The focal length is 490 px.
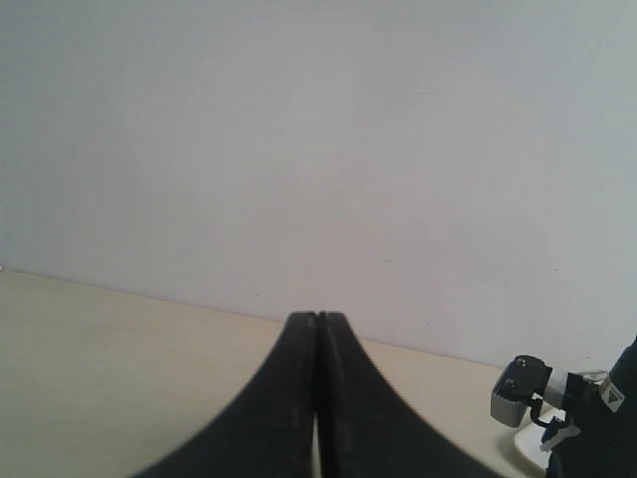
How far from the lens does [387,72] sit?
61.9 centimetres

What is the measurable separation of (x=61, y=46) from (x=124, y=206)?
0.208 metres

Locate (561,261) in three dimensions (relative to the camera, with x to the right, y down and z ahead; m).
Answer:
(0.340, 0.062, 0.686)

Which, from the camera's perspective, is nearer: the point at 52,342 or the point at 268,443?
the point at 268,443

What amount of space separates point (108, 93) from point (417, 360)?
21.34 inches

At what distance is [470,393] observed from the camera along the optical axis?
24.93 inches

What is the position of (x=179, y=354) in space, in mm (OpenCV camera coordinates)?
(-160, 159, 572)

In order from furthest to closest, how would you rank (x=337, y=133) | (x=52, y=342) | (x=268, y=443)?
(x=337, y=133)
(x=52, y=342)
(x=268, y=443)

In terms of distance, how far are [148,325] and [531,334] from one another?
1.745 feet

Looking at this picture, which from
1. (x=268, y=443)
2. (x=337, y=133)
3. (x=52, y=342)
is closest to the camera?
(x=268, y=443)

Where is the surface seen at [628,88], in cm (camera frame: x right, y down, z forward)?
(39.5, -16.3, 62.7)

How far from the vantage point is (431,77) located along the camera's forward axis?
0.622 meters

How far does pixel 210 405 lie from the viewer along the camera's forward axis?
496 millimetres

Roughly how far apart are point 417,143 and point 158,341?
407 mm

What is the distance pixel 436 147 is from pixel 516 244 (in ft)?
0.584

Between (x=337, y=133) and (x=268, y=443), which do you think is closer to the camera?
(x=268, y=443)

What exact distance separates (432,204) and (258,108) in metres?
0.265

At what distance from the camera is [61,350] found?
0.530 m

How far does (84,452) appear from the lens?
1.322 feet

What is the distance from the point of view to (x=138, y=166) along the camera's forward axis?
64.2 cm

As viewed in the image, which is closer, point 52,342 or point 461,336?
point 52,342

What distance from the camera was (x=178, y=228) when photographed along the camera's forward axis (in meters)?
0.665

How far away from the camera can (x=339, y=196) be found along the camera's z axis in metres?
0.659
